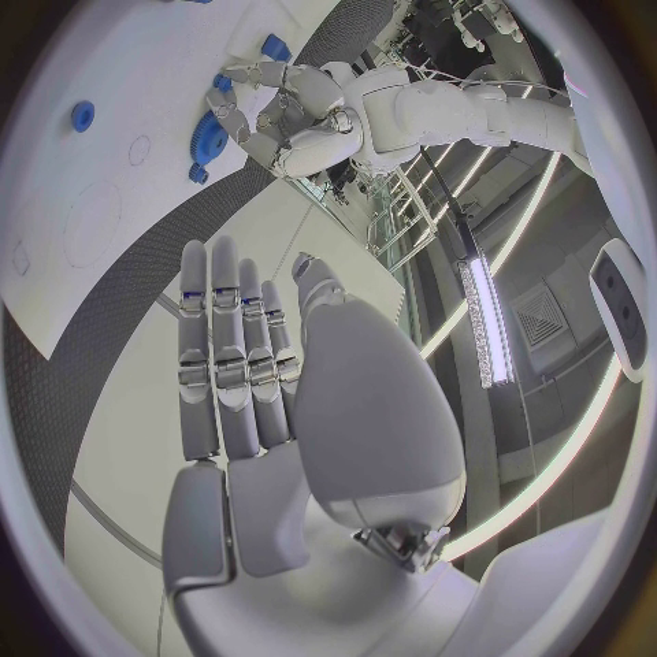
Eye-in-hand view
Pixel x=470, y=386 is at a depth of 1.45 m.
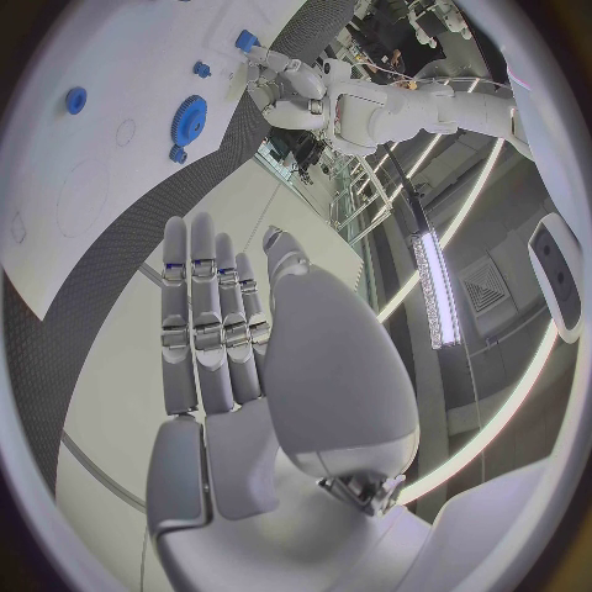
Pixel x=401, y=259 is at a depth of 2.00 m.
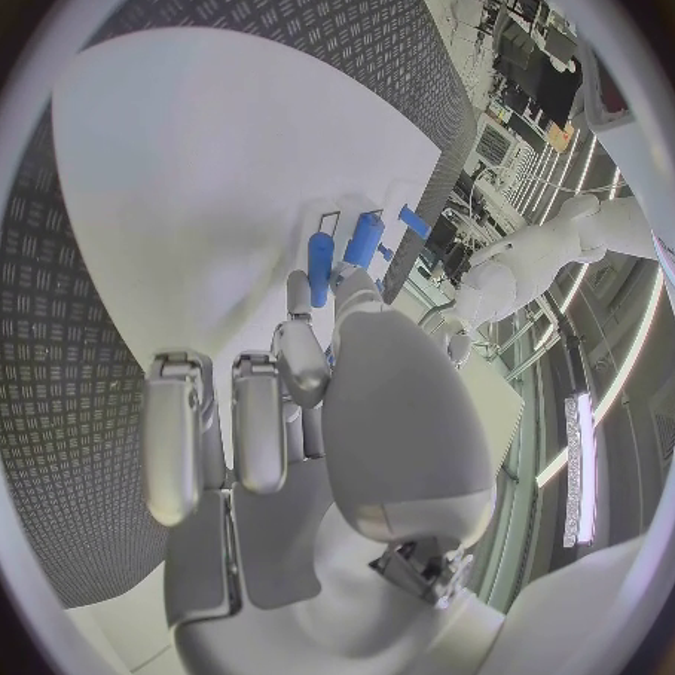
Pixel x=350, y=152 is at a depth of 0.11 m.
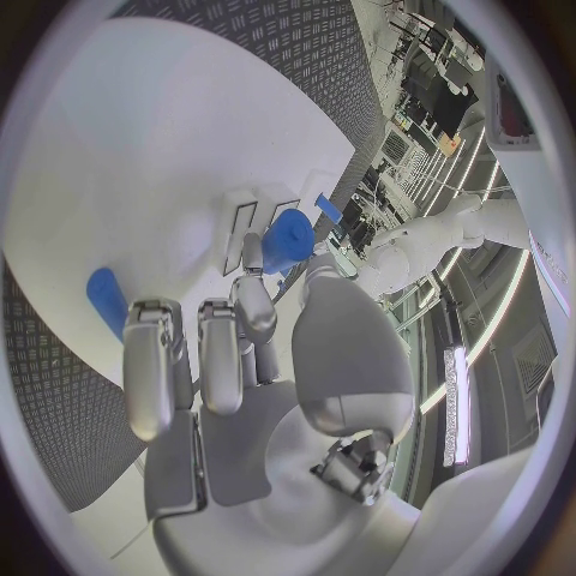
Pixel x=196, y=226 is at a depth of 0.09 m.
